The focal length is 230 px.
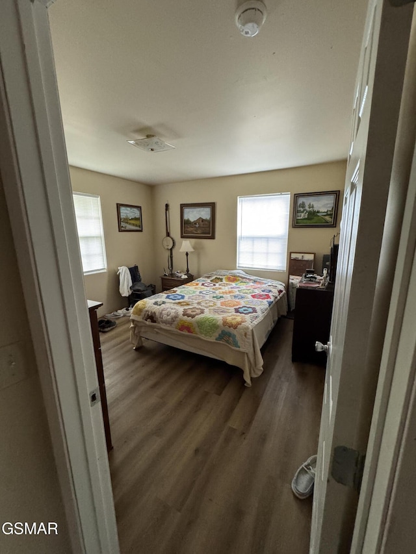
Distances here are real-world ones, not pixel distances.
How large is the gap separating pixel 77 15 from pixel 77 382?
5.47ft

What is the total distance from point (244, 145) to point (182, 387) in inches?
108

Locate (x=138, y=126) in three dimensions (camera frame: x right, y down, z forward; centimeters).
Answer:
(-68, -145, 220)

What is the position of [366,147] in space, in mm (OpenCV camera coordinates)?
(273, -223, 391)

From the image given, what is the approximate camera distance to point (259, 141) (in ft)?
8.39

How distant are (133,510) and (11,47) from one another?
6.42ft

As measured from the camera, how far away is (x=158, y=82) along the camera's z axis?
1.57m

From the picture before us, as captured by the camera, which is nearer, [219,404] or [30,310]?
[30,310]

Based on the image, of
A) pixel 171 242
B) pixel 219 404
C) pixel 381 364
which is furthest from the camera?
pixel 171 242

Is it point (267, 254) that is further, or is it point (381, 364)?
point (267, 254)

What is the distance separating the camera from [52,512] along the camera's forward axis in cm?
76

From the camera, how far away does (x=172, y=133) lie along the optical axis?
235 cm

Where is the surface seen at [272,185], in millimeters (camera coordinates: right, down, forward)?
(1085, -1554, 3844)

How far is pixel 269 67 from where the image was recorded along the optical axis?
1440 millimetres

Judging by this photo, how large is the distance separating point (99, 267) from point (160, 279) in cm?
142

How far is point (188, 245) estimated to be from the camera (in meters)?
4.54

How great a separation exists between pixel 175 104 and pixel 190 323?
1.99m

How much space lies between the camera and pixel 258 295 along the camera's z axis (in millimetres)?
3158

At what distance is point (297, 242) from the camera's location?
378 cm

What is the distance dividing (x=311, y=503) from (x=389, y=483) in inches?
55.1

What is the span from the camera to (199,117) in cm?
203

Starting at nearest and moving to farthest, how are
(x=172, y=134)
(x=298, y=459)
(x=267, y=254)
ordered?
1. (x=298, y=459)
2. (x=172, y=134)
3. (x=267, y=254)

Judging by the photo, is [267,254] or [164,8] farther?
[267,254]
